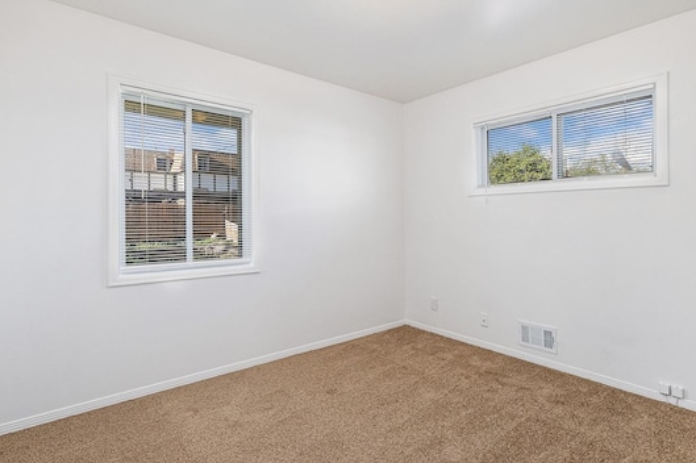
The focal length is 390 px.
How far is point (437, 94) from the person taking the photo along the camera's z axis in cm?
408

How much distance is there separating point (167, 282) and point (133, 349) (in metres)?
0.50

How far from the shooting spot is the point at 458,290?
3.93 metres

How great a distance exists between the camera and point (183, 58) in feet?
9.64

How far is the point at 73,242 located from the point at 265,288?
1.44 meters

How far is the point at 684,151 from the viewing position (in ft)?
8.15

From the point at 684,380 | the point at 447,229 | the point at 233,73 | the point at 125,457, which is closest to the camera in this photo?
the point at 125,457

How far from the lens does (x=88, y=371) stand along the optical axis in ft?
8.48

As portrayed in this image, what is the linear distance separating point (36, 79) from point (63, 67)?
173mm

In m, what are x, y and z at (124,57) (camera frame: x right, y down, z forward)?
(-1.55, -1.21, 2.69)

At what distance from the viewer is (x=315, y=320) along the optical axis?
375 centimetres

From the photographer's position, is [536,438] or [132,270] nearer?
[536,438]

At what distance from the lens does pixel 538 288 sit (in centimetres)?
328

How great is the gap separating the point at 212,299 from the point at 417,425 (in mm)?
1794

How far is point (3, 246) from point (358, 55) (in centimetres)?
275

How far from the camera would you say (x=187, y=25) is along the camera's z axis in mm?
2699

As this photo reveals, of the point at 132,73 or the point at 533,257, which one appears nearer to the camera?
the point at 132,73

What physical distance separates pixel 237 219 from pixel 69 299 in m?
1.31

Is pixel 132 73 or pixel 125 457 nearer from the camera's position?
pixel 125 457

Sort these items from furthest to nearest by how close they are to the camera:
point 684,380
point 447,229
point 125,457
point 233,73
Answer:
point 447,229, point 233,73, point 684,380, point 125,457

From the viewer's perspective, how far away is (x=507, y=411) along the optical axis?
8.22ft

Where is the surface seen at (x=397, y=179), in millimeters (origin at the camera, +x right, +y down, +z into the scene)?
(581, -603, 4444)

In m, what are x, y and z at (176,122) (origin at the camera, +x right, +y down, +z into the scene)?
(-1.34, -0.85, 3.03)
